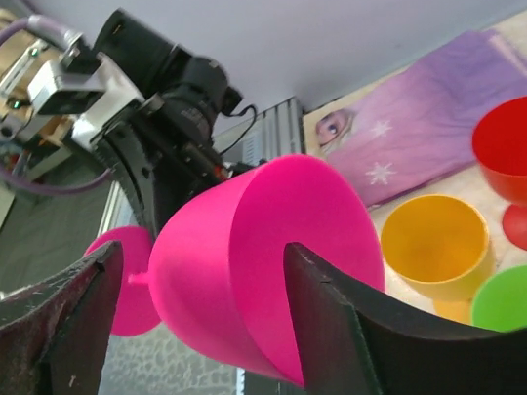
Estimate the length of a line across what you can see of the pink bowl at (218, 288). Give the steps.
True size ≈ 9.6 cm
Opposite edges: (196, 349), (341, 178)
Apparent size = √((341 − 196)² + (349 − 178)²) = 224 px
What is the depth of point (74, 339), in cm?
9.0
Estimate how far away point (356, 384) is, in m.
0.07
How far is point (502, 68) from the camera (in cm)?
51.7
